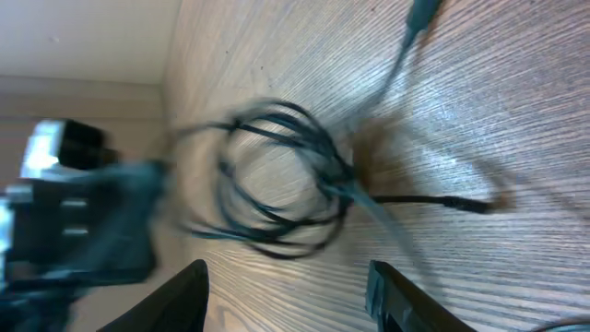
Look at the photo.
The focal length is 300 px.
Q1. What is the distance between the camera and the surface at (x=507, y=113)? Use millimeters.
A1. 135

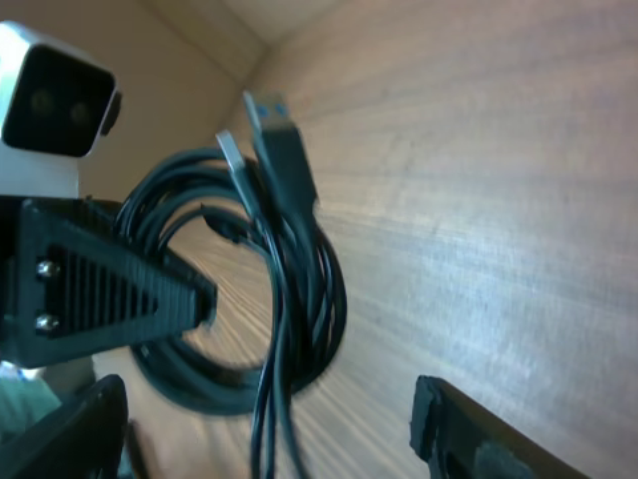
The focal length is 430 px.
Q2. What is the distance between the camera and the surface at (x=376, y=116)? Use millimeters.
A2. 484

